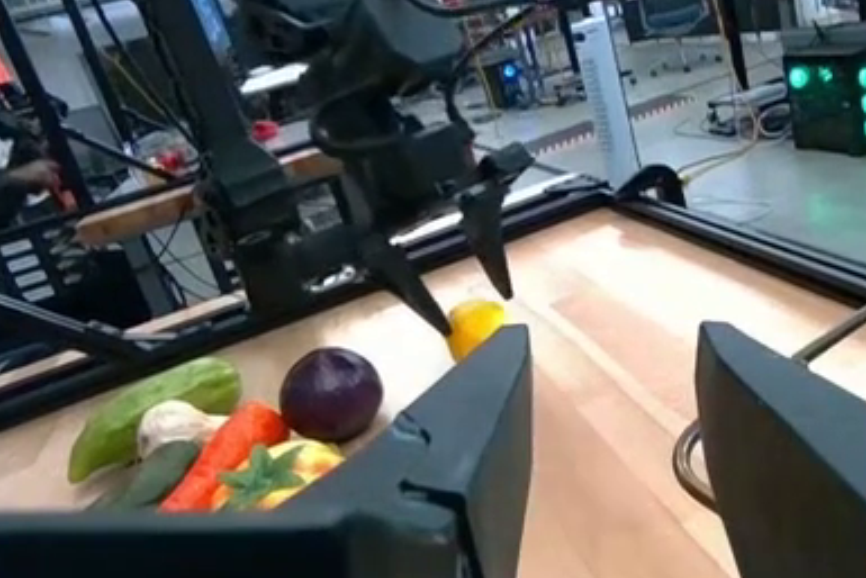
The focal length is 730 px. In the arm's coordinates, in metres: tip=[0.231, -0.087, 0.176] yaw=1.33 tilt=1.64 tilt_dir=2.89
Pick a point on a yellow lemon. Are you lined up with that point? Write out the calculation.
Yellow lemon: pixel (486, 309)
Spot straight below the gripper: below the picture
Offset right in the picture: about -0.081 m
Offset up in the picture: about 0.387 m
Picture right, in the arm's axes = (cos(yaw), sin(yaw)) = (cos(1.33), sin(1.33)) = (0.238, 0.971)
Picture up, in the arm's axes = (-sin(yaw), cos(yaw)) = (-0.971, 0.238)
Move = offset right * picture right + offset up * picture up = -0.081 * (0.238, 0.971) + 0.387 * (-0.971, 0.238) = (-0.395, 0.013) m
Goal = tip + move = (0.231, -0.087) + (-0.395, 0.013) = (-0.164, -0.074) m
Length of the move = sqrt((-0.395)^2 + 0.013^2) = 0.395 m
Lined up (within 0.02 m)? 0.395 >= 0.02, so no
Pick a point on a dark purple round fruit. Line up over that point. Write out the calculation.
Dark purple round fruit: pixel (331, 392)
Spot straight below the gripper: below the picture
Offset right in the picture: about -0.185 m
Offset up in the picture: about 0.331 m
Picture right, in the arm's axes = (cos(yaw), sin(yaw)) = (cos(1.33), sin(1.33)) = (0.238, 0.971)
Picture up, in the arm's axes = (-sin(yaw), cos(yaw)) = (-0.971, 0.238)
Move = offset right * picture right + offset up * picture up = -0.185 * (0.238, 0.971) + 0.331 * (-0.971, 0.238) = (-0.365, -0.101) m
Goal = tip + move = (0.231, -0.087) + (-0.365, -0.101) = (-0.134, -0.188) m
Length of the move = sqrt((-0.365)^2 + (-0.101)^2) = 0.379 m
Lined up before moving (within 0.02 m)? 0.379 >= 0.02, so no
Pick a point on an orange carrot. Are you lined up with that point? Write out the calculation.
Orange carrot: pixel (253, 428)
Spot straight below the gripper: below the picture
Offset right in the picture: about -0.240 m
Offset up in the picture: about 0.322 m
Picture right, in the arm's axes = (cos(yaw), sin(yaw)) = (cos(1.33), sin(1.33)) = (0.238, 0.971)
Picture up, in the arm's axes = (-sin(yaw), cos(yaw)) = (-0.971, 0.238)
Move = offset right * picture right + offset up * picture up = -0.240 * (0.238, 0.971) + 0.322 * (-0.971, 0.238) = (-0.370, -0.156) m
Goal = tip + move = (0.231, -0.087) + (-0.370, -0.156) = (-0.139, -0.243) m
Length of the move = sqrt((-0.370)^2 + (-0.156)^2) = 0.402 m
Lined up (within 0.02 m)? 0.402 >= 0.02, so no
